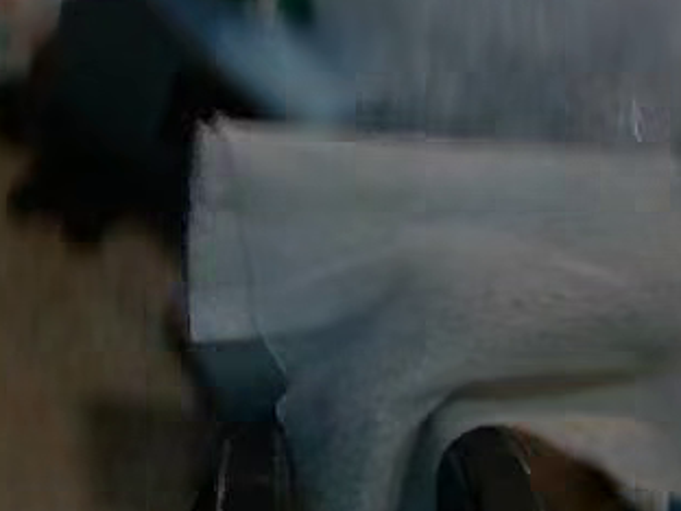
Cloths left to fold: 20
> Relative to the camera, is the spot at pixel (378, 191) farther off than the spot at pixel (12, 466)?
No
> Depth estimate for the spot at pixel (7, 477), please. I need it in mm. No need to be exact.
187 mm
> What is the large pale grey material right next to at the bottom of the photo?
The dark gripper fingers
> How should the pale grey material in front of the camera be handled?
It looks soft and folded, so pinch it firmly by an edge and move it slowly to keep it from bunching up.
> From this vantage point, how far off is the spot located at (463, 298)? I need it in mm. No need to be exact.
98 mm
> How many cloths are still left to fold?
20 cloths
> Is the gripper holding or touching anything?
The dark gripper fingers at the bottom appear to be touching a pale grey, cloth-like material.
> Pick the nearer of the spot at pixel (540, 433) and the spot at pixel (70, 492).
The spot at pixel (540, 433)
